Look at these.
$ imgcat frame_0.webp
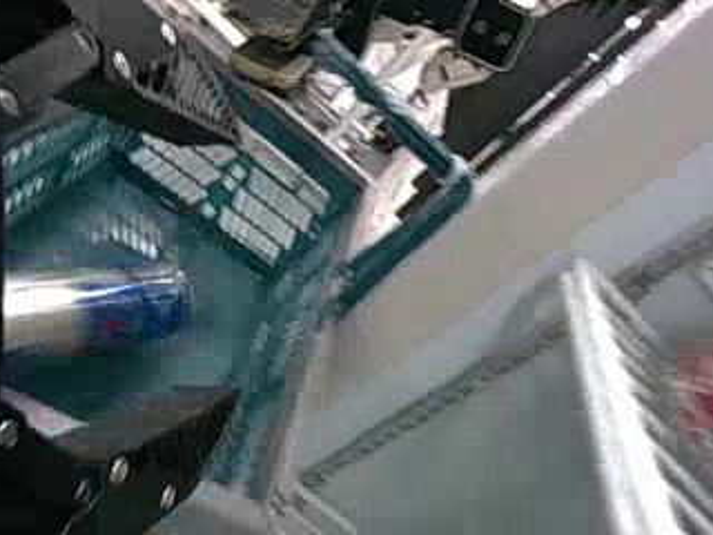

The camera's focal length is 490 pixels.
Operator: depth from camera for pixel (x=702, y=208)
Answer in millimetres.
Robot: 219 mm
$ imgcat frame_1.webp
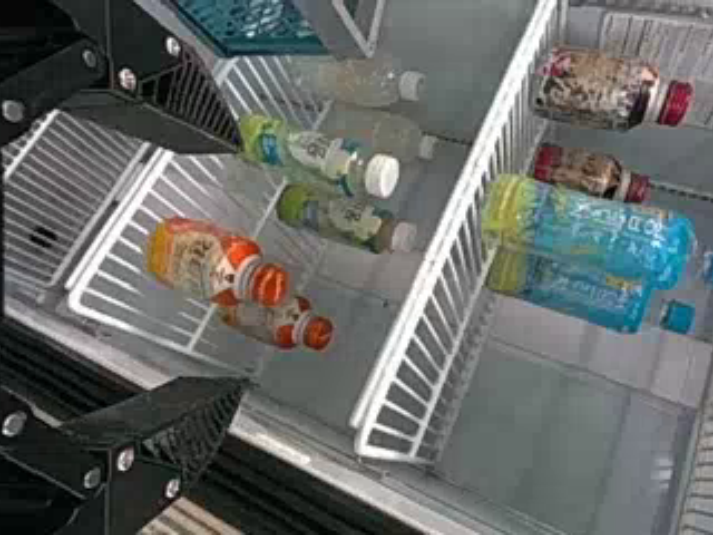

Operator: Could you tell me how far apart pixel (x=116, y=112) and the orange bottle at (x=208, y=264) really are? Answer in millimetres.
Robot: 319 mm
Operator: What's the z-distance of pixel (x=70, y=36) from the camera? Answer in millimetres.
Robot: 112 mm
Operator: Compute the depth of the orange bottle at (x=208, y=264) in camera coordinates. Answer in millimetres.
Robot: 446 mm
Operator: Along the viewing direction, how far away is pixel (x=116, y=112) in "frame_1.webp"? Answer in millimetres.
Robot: 136 mm
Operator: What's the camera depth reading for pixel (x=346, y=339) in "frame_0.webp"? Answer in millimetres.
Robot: 320 mm
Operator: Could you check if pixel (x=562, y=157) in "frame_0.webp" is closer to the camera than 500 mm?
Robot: yes
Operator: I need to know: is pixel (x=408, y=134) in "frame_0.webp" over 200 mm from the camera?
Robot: yes
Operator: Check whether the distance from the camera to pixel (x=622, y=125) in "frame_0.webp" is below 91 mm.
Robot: no
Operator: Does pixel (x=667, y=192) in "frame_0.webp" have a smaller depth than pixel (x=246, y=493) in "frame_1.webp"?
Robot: yes
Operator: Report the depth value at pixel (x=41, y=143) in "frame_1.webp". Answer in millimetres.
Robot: 858 mm
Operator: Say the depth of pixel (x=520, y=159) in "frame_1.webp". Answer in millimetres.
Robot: 497 mm
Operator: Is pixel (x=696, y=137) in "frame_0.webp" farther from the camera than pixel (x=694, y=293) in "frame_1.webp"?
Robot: no
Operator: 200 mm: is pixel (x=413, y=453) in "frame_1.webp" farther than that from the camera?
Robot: yes
